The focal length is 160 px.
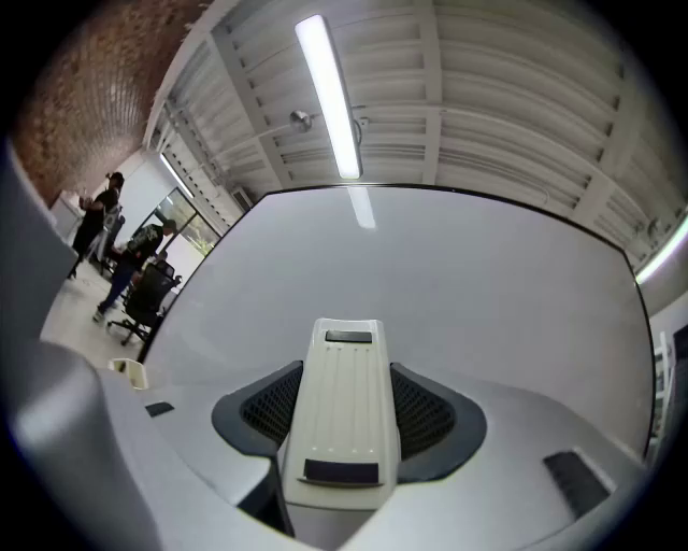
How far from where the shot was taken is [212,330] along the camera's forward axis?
0.23 metres

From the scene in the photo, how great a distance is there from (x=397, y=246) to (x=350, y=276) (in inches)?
3.48

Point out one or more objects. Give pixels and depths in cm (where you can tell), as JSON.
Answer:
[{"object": "whiteboard", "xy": [431, 280], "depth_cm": 20.8}, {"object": "ceiling tube", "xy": [328, 98]}]

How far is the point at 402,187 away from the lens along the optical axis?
0.34m

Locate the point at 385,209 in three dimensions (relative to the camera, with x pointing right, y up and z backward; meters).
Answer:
(0.079, 0.133, -0.308)

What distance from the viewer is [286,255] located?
289 mm

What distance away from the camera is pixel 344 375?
8.4 cm

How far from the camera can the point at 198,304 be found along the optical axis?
0.908 feet

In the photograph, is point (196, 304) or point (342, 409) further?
point (196, 304)

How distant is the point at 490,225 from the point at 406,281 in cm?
21.4

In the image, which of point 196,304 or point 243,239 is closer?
point 196,304

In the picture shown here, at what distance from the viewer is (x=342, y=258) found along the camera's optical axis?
0.26m

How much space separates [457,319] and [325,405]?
17.8 cm

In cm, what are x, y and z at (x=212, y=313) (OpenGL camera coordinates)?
(-25.2, -7.2, -25.2)

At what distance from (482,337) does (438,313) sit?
6.3 centimetres

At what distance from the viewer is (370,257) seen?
0.25 m

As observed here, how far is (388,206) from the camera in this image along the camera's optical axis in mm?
312

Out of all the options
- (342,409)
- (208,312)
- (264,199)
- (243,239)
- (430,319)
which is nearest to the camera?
(342,409)
